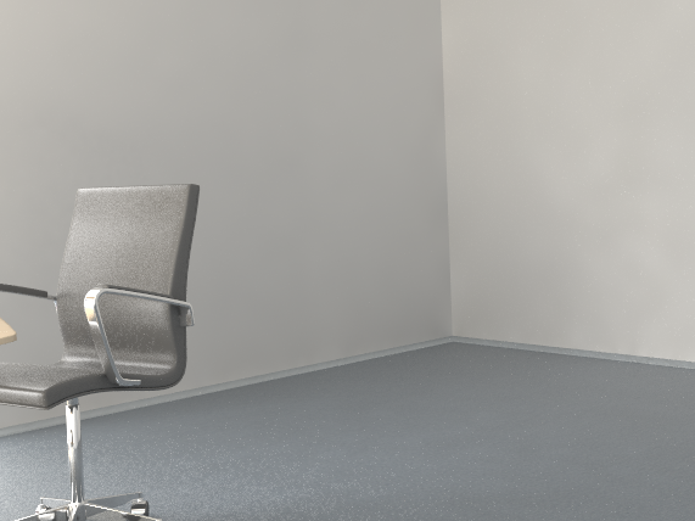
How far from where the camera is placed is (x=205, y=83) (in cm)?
530

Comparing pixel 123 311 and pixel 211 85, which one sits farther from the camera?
pixel 211 85

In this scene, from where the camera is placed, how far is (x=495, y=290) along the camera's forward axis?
20.9 feet

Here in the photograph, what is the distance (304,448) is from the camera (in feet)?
13.8

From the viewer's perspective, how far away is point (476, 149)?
20.9ft

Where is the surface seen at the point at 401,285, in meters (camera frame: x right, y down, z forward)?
(0.31, 0.14, 6.31)

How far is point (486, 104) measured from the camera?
629cm

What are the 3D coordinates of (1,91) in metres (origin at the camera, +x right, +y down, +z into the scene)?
(-1.47, -0.72, 4.57)

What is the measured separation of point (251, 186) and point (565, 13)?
1.96 meters

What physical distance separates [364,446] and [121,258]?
1374 mm

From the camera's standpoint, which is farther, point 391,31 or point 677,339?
point 391,31

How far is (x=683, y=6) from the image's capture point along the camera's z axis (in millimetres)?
5346

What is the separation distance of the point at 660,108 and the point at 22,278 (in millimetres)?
3223

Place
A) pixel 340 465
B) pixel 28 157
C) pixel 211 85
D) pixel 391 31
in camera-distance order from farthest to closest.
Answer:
pixel 391 31 → pixel 211 85 → pixel 28 157 → pixel 340 465

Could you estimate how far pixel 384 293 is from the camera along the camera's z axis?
6.22m

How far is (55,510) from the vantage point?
3.18 meters

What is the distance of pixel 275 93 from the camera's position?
221 inches

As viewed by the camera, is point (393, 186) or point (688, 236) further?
point (393, 186)

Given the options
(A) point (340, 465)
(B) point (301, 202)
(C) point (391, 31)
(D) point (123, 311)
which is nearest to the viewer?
(D) point (123, 311)

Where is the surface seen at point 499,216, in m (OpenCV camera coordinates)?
(0.89, -0.26, 6.30)

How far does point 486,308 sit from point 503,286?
0.62ft

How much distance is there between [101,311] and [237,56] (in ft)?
7.96

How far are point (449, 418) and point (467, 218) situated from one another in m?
2.10
